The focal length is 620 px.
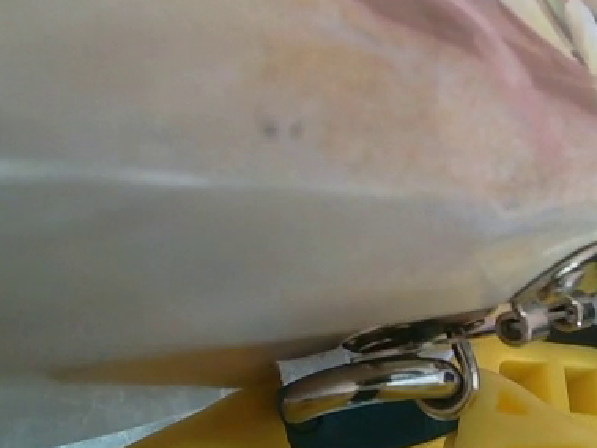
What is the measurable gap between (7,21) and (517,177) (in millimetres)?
44

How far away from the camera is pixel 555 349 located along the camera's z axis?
0.405ft

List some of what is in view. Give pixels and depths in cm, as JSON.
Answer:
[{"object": "pink floral tin", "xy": [339, 43], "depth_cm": 4.9}]

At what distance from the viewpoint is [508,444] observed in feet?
0.232

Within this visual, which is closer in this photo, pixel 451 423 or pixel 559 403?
pixel 451 423

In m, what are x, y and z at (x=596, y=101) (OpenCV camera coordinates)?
(0.036, -0.015, 0.070)

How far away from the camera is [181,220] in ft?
0.155

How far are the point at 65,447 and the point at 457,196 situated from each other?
180 millimetres

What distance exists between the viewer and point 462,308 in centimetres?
7.4

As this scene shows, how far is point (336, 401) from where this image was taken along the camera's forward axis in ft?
0.245

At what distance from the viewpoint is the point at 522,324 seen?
0.074m

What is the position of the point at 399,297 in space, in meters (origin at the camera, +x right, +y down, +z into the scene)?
(0.011, 0.008, 0.066)

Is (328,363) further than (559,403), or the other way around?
(559,403)

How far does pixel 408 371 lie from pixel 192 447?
1.03 inches

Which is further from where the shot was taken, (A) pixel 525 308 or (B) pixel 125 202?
(A) pixel 525 308

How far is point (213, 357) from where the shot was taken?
6.9cm

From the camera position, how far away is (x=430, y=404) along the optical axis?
7.6 cm
